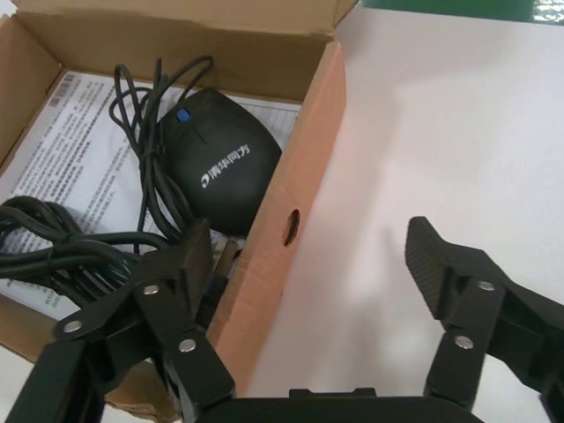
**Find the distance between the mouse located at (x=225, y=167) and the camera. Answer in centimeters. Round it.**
Its depth is about 20 cm.

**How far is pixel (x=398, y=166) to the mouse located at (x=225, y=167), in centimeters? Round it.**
Just about 10 cm.

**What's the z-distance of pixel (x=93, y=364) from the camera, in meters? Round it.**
The camera is 0.09 m from pixel (x=93, y=364).

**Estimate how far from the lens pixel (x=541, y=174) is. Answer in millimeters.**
I'd say 197 mm.

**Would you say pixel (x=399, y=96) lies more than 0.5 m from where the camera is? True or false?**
False

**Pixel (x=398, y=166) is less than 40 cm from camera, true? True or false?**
True

